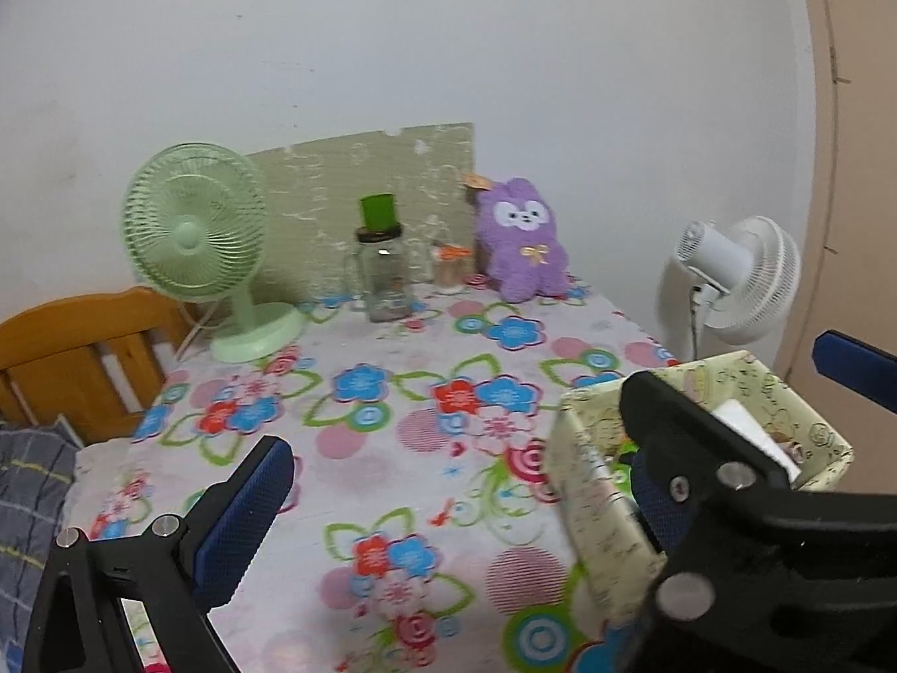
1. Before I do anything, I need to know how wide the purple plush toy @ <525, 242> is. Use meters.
~0.130 meters
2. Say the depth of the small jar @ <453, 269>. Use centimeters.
~67.0 centimeters
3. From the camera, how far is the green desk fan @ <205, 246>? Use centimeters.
~42.3 centimeters
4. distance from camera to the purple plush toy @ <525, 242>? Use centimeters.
~63.3 centimeters
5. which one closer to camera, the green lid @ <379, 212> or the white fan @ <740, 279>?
The green lid
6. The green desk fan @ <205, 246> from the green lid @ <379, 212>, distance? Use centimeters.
~24.7 centimeters
